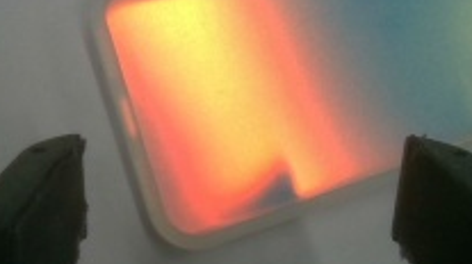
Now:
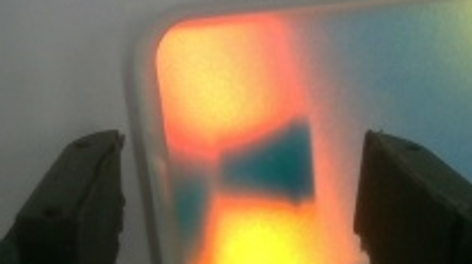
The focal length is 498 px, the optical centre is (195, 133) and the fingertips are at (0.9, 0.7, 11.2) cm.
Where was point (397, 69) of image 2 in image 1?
[325, 8]
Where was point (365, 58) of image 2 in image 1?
[295, 2]
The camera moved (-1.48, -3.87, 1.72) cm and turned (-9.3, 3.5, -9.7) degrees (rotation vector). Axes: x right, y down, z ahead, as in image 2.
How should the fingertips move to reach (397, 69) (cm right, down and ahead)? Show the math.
In image 1: (325, 8)
Lens distortion: small
Without the rotation = (325, 8) rotated by (9.3, -3.5, 9.7) degrees = (326, -57)
Shift in y = -57 - 69 = -126 px
Pixels from centre = -57 - 133 = -190 px
Depth = (focal length * move down - pixels from centre * move ahead) / shift = (498 * (-3.87) - (-190) * 1.72) / (-126) = (-1927.26 - (-326.8)) / (-126) = -1600.46 / (-126) = 12.7 cm
Right of the camera = (x - centre x) * depth / focal length = (397 - 195) * 12.7 / 498 = 5.2 cm
Down from the camera = (y - centre y) * depth / focal length = (69 - 133) * 12.7 / 498 = -1.6 cm
From the fingertips = (right, down, depth) - fingertips = (5.2, -1.6, 12.7) - (0.9, 0.7, 11.2) = (4.3, -2.3, 1.5) cm
If I closed now, would that point be between the fingertips? no
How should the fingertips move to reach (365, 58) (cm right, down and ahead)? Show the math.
In image 1: (295, 2)
Lens distortion: small
Without the rotation = (295, 2) rotated by (9.3, -3.5, 9.7) degrees = (297, -69)
Shift in y = -69 - 58 = -127 px
Pixels from centre = -69 - 133 = -202 px
Depth = (focal length * move down - pixels from centre * move ahead) / shift = (498 * (-3.87) - (-202) * 1.72) / (-127) = (-1927.26 - (-347.44)) / (-127) = -1579.82 / (-127) = 12.4 cm
Right of the camera = (x - centre x) * depth / focal length = (365 - 195) * 12.4 / 498 = 4.2 cm
Down from the camera = (y - centre y) * depth / focal length = (58 - 133) * 12.4 / 498 = -1.9 cm
From the fingertips = (right, down, depth) - fingertips = (4.2, -1.9, 12.4) - (0.9, 0.7, 11.2) = (3.3, -2.6, 1.2) cm
If I closed now, would that point be between the fingertips? no
